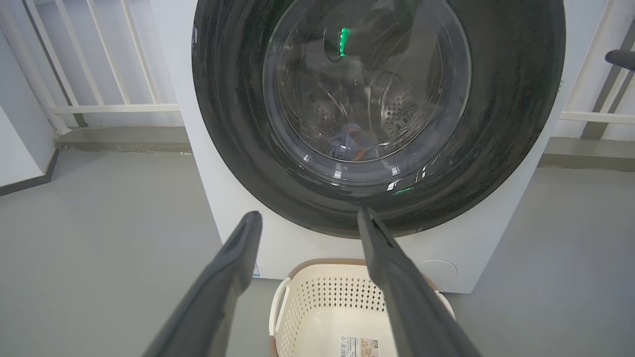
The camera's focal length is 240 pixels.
**Question:** The surface at (159,218) is how far from the camera?
**Answer:** about 0.808 m

**Question:** Is the surface at (266,123) located more distant from the camera compared to the surface at (157,232)? Yes or no?
**Answer:** no

**Question:** How far would I have to move to get from the surface at (159,218) to the surface at (165,272) in a straight line?
**Answer:** about 0.253 m

**Question:** Depth reading at the surface at (229,153)?
**Answer:** about 0.379 m

**Question:** Depth check: which is nearer the camera, the surface at (112,180) or the surface at (435,203)?
**Answer:** the surface at (435,203)

**Question:** Tell me the distance from the viewpoint to the surface at (165,272).
**Answer:** about 0.624 m

**Question:** Determine the distance from the surface at (435,203) to the surface at (229,153).
**Answer:** about 0.327 m

